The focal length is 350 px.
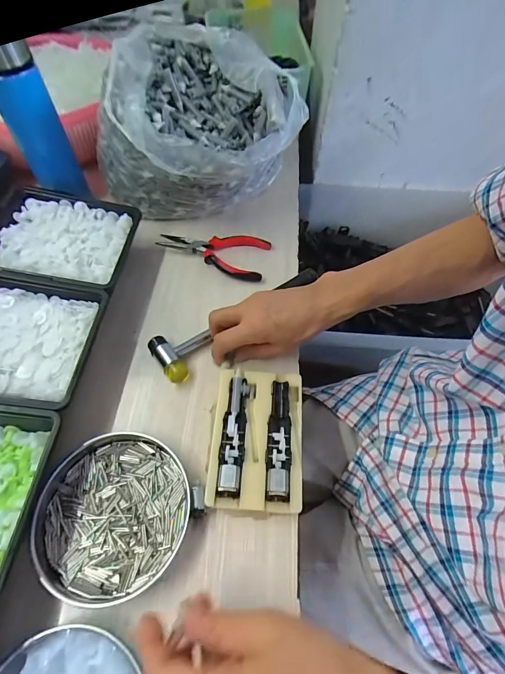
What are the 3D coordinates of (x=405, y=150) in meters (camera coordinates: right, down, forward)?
(0.282, -0.344, 0.642)

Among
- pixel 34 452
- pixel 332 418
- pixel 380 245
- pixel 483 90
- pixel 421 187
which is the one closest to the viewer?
pixel 34 452

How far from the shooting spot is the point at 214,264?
1.593 ft

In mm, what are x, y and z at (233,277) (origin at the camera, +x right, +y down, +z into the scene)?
(-27, -82, 479)

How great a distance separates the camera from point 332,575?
1.228 ft

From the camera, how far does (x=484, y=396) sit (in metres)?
0.32

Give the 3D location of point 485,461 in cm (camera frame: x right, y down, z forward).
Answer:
(20.8, 11.1, 31.0)

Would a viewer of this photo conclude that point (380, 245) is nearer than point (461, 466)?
No

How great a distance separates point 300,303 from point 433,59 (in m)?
0.47

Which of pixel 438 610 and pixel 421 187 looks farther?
pixel 421 187

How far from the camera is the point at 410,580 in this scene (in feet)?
1.17

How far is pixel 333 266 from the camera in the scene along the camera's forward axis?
0.75m

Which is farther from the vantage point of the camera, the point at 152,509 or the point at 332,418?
the point at 332,418

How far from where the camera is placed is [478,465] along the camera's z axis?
312mm

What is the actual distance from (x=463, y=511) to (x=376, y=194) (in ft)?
1.98

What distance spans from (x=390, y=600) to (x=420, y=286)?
32.7 centimetres

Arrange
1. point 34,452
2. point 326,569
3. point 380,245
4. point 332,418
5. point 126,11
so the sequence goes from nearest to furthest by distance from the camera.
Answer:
point 34,452
point 326,569
point 332,418
point 380,245
point 126,11

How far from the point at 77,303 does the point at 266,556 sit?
328 millimetres

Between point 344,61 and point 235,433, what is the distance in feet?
1.90

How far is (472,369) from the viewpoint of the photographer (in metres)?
0.31

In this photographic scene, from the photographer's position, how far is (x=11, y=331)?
1.219 feet

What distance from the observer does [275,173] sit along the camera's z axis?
0.57 m

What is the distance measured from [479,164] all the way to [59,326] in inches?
29.54
